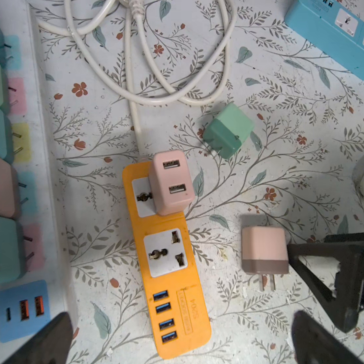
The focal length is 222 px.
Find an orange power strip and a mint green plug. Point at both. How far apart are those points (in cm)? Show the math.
Orange power strip: at (166, 259), depth: about 19.5 cm
Mint green plug: at (229, 132), depth: about 24.1 cm
Offset in the image plane: about 13.4 cm
Depth offset = 24.1 - 19.5 = 4.6 cm
Distance = sqrt(offset in the image plane^2 + depth offset^2) = sqrt(13.4^2 + 4.6^2) = 14.2 cm
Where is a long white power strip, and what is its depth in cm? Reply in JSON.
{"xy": [37, 103], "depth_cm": 20.0}
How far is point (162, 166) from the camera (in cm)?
16.4
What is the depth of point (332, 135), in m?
0.31
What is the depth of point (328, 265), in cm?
26.4
